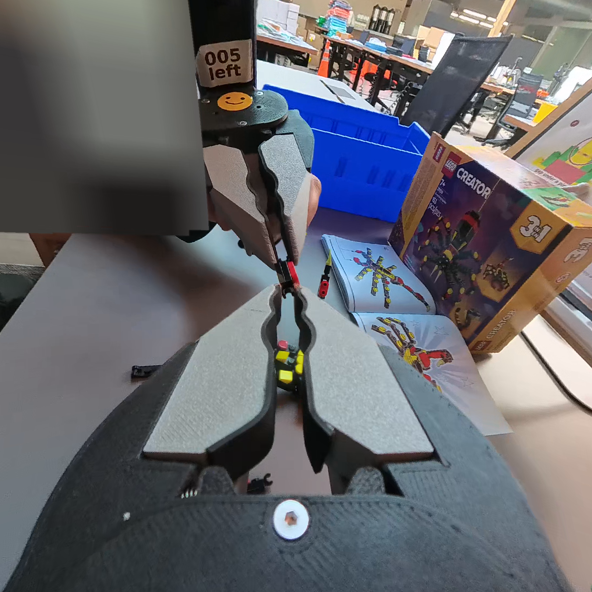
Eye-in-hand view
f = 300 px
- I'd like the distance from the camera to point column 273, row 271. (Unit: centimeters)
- Around 32.7 centimeters
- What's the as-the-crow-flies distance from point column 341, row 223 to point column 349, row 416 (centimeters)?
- Around 40.3 centimeters
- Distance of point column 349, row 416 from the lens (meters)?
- Around 0.071 meters
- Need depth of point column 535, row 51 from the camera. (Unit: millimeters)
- Around 5002 millimeters
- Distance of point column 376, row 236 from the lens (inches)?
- Around 17.2 inches
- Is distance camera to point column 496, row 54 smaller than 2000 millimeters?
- Yep
